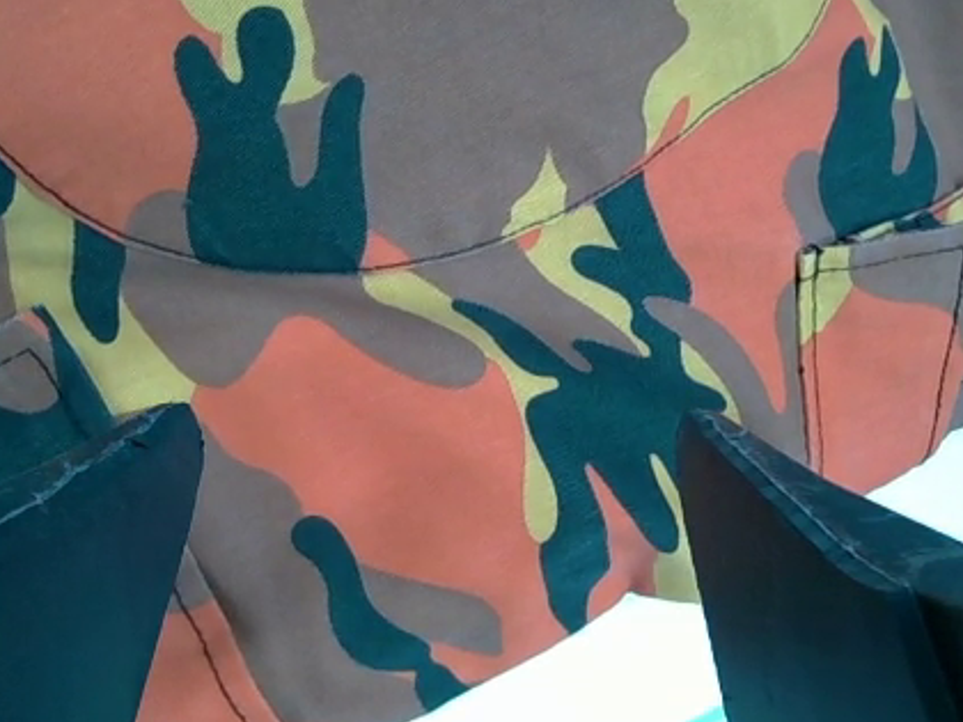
distance gripper fingertips→the cloth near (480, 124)? Use m. Answer in JSON.
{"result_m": 0.10}
